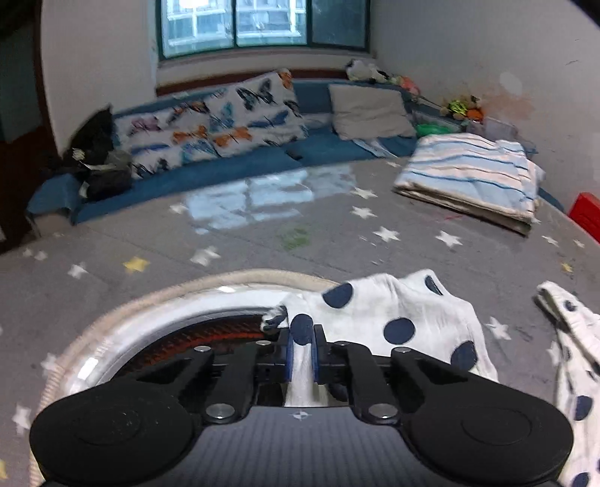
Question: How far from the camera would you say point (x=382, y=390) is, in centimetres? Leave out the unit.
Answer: 6.5

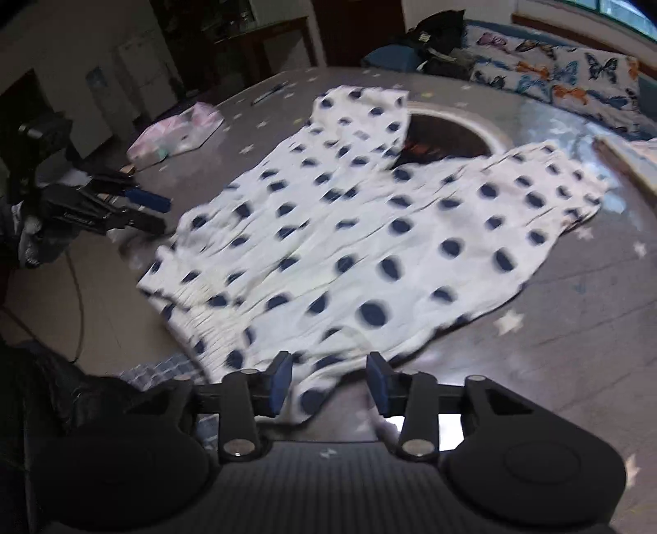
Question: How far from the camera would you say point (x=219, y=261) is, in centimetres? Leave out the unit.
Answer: 29.6

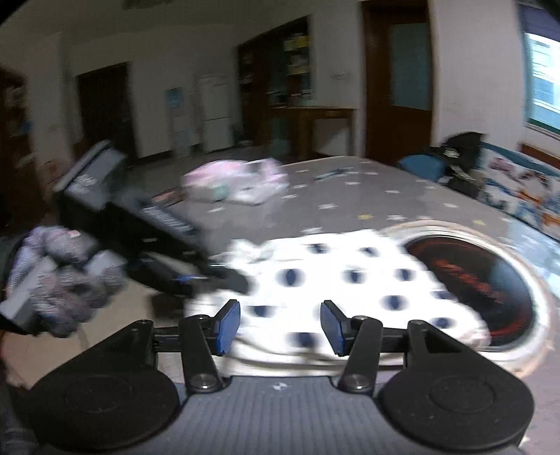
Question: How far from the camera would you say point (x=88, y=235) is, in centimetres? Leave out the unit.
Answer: 16.0

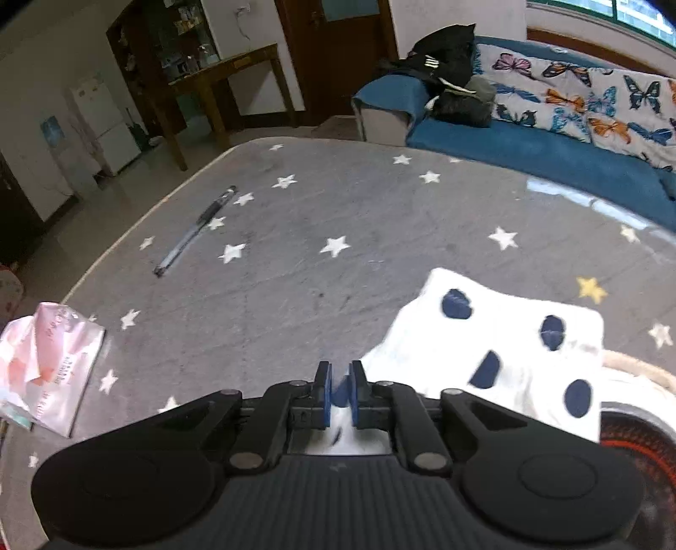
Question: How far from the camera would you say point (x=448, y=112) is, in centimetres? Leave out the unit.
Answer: 101.6

